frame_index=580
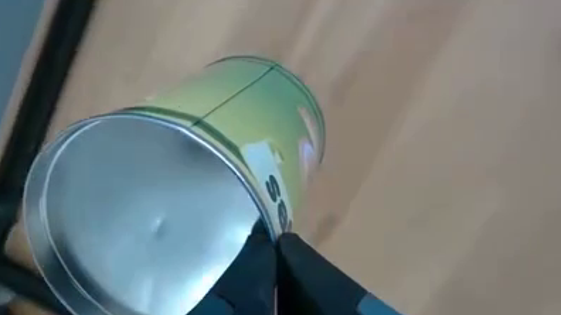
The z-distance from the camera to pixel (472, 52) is 33.6 centimeters.
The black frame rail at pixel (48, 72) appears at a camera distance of 33.0 centimeters.
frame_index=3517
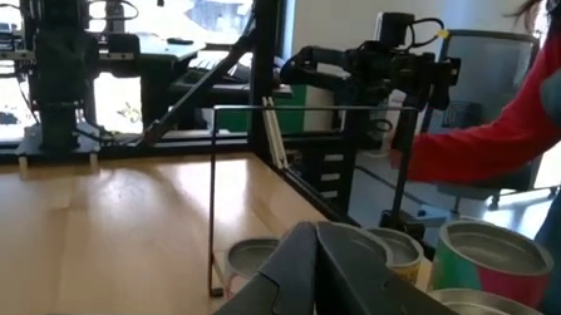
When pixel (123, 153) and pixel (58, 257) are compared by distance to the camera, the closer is pixel (58, 257).
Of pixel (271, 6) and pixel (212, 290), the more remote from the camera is pixel (271, 6).
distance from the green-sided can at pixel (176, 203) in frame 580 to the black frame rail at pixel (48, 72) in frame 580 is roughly 25.2 centimeters
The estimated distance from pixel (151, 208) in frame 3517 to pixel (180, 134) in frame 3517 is 30.4 centimeters.
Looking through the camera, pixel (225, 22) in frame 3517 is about 328.9 centimeters away.
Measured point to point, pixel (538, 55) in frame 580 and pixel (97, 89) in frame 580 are 31.8 centimeters apart.
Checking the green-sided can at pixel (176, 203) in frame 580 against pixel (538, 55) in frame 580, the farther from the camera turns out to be pixel (538, 55) in frame 580.
